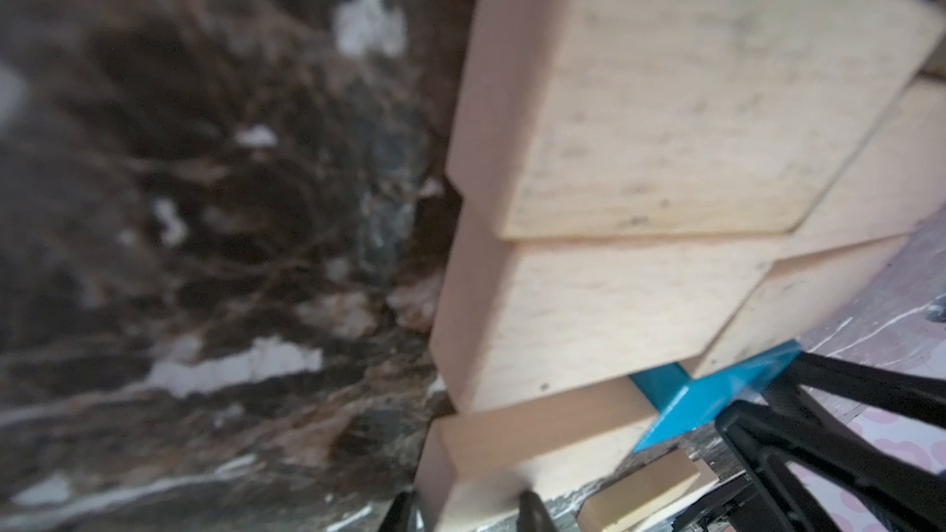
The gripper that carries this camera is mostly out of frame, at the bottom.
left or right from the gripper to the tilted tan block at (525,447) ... right
